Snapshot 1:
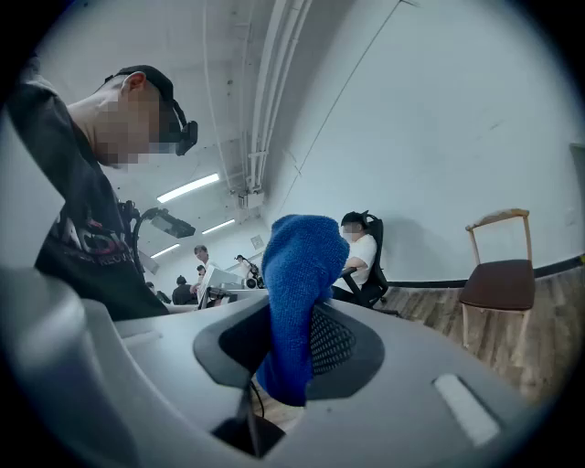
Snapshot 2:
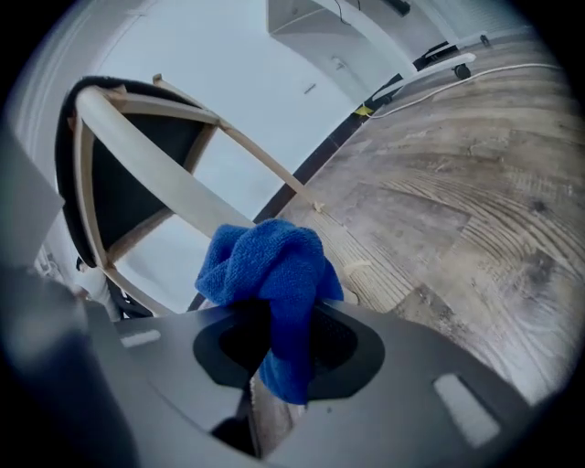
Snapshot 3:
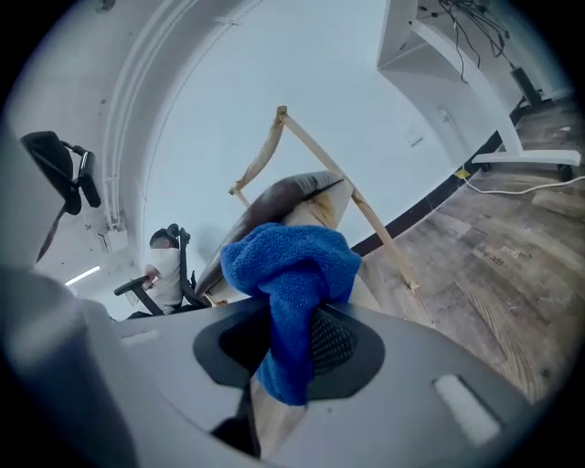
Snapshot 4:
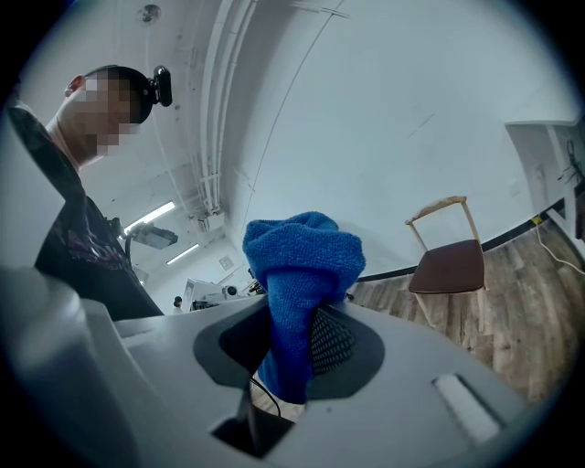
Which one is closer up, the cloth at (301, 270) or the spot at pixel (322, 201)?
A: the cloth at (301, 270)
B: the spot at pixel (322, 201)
A: the cloth at (301, 270)
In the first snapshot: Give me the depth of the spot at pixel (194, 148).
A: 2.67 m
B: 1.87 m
B: 1.87 m
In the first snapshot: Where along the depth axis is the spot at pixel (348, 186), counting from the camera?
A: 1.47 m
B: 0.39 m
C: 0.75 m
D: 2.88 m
A: 1.47 m
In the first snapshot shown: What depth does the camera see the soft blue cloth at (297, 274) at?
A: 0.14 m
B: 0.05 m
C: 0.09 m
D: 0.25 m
C: 0.09 m
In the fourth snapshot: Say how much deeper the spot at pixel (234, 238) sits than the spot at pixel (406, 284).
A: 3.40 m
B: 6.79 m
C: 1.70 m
A: 3.40 m
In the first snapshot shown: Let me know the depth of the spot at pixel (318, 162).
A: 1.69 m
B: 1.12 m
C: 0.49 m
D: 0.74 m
A: 1.69 m
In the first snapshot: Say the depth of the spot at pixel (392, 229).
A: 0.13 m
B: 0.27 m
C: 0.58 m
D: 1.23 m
D: 1.23 m
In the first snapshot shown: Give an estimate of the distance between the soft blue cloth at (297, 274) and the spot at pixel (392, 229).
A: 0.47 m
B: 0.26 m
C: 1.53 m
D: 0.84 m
C: 1.53 m
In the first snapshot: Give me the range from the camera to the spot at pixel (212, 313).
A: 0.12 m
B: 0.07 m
B: 0.07 m
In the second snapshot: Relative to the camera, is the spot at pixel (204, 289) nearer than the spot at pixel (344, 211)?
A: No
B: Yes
B: Yes
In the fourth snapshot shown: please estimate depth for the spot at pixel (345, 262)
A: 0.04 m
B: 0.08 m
B: 0.08 m
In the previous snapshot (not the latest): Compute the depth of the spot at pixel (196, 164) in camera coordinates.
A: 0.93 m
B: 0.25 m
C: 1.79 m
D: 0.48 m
A: 0.93 m
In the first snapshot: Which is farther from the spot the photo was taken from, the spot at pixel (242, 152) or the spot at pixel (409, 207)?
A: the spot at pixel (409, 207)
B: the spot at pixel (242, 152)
B: the spot at pixel (242, 152)
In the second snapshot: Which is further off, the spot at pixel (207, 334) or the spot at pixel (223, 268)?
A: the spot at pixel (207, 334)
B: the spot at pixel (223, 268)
B: the spot at pixel (223, 268)
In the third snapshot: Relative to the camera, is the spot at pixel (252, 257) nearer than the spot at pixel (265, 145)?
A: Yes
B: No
A: Yes
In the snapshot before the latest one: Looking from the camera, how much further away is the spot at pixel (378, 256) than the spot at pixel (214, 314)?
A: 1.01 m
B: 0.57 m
B: 0.57 m
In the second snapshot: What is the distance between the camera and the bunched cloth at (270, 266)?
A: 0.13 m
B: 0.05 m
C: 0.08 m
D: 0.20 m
C: 0.08 m
